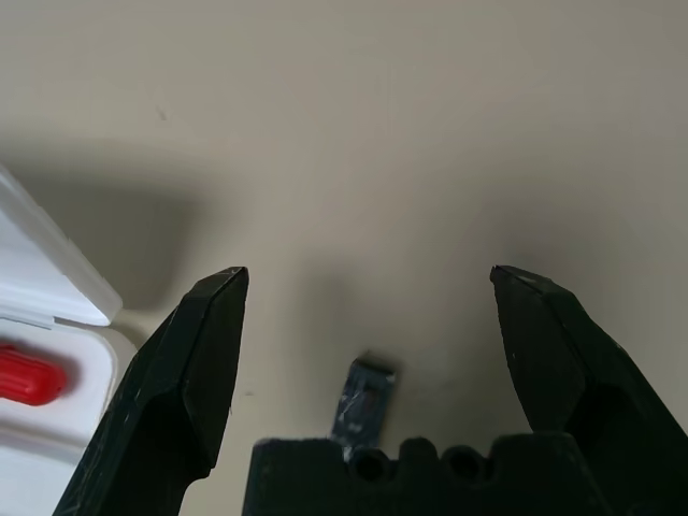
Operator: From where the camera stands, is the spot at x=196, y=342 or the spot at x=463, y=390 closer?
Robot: the spot at x=196, y=342
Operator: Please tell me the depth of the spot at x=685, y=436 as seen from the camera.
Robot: approx. 66 mm
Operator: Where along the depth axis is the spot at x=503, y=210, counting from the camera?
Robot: approx. 170 mm
